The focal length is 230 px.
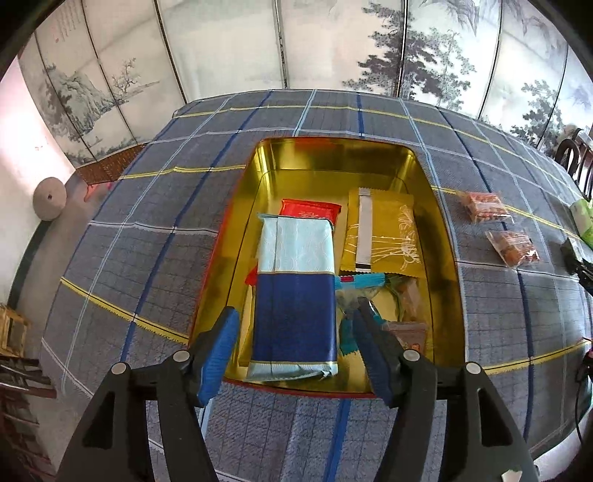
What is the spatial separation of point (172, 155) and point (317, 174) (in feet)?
0.854

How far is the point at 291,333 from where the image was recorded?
133 millimetres

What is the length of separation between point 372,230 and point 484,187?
0.234 m

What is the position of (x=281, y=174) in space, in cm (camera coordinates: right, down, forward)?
(-1.7, -9.2, 26.1)

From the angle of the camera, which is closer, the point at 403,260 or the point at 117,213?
the point at 403,260

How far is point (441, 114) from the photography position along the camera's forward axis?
37.6cm

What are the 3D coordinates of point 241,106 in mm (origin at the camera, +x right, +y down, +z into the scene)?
(-117, -315, 410)

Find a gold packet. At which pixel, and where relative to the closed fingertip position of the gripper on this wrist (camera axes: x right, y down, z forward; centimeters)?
(382, 237), offset (7.4, -4.7, 5.3)

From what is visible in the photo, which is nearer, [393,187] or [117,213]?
[393,187]

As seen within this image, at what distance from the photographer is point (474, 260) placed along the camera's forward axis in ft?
0.606

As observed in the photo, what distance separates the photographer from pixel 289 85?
2.666ft

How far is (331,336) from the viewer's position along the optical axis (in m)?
0.132

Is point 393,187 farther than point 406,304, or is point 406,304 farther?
point 393,187

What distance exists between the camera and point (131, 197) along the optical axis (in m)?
0.280

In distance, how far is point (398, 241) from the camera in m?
0.179

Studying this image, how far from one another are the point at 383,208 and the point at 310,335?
135 millimetres

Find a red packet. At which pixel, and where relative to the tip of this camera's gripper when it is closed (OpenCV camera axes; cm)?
[310,210], offset (1.4, -7.4, 8.1)

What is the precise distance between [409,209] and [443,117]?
0.377 metres

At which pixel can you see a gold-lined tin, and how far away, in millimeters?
(334,152), 235 millimeters

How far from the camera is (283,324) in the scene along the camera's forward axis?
0.136 metres
